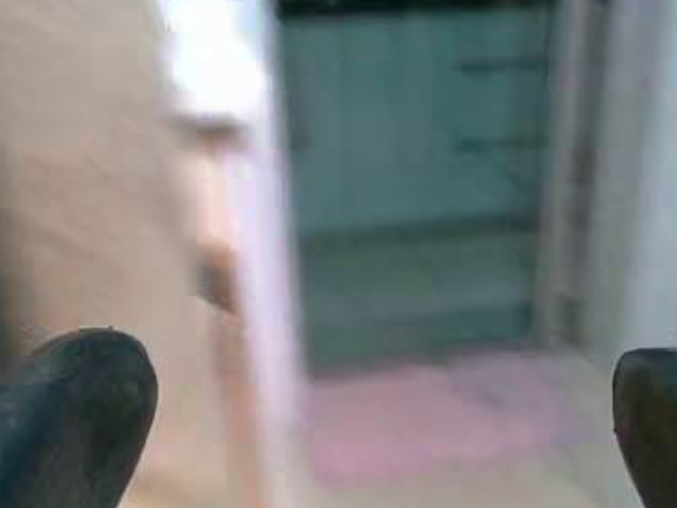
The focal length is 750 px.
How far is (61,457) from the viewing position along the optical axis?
7.2cm

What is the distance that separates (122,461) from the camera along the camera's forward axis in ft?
0.30

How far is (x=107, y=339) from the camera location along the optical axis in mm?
93

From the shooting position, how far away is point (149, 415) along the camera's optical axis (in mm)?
101

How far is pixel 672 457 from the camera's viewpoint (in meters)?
0.09

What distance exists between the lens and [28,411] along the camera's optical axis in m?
0.07

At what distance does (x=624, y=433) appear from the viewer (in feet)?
0.33

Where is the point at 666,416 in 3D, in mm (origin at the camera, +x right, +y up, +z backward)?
(38, -19, -88)

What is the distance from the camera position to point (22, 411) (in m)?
0.07

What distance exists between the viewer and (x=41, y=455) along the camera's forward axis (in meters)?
0.07
